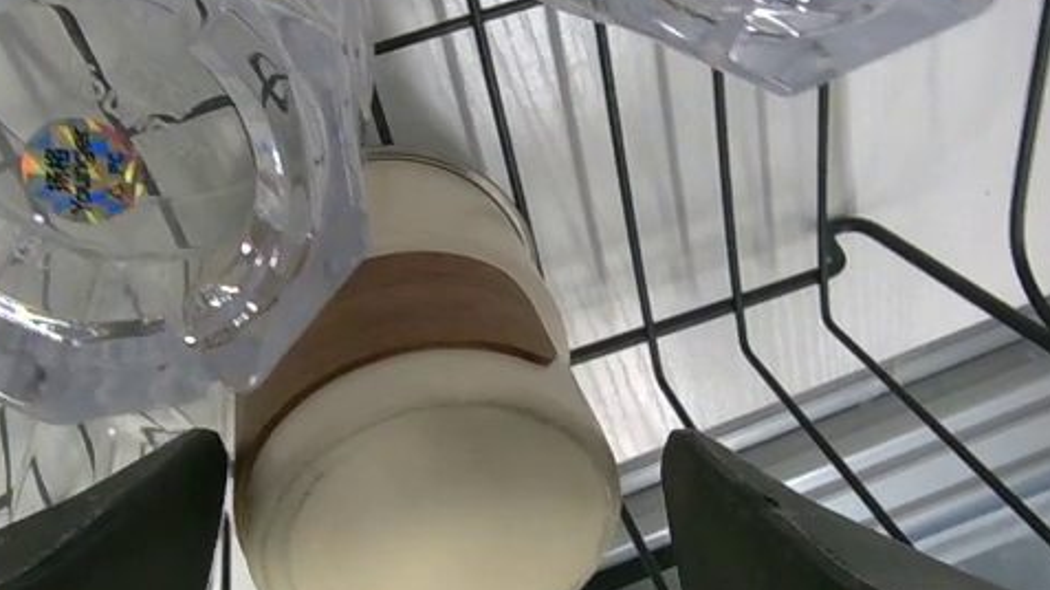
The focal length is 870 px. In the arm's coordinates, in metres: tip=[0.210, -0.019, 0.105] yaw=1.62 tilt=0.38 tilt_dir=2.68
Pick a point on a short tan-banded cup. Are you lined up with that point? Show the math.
Short tan-banded cup: pixel (421, 496)
Spot straight below the gripper: (442, 443)
Offset right in the image ≈ -0.006 m
Offset up in the image ≈ 0.001 m
Image right, in the arm's axes = (cos(yaw), sin(yaw)) = (cos(1.62), sin(1.62)) = (-0.049, 0.999)
Image up, in the arm's axes = (-sin(yaw), cos(yaw)) = (-0.999, -0.049)
Move = offset right × image right + offset up × image up = -0.006 × (-0.049, 0.999) + 0.001 × (-0.999, -0.049) = (-0.001, -0.006) m
Target = tip + move = (0.210, -0.019) + (-0.001, -0.006) = (0.209, -0.025) m
Distance to move = √((-0.001)² + (-0.006)²) = 0.006 m
Lined up (within 0.02 m)? 0.006 < 0.02, so yes
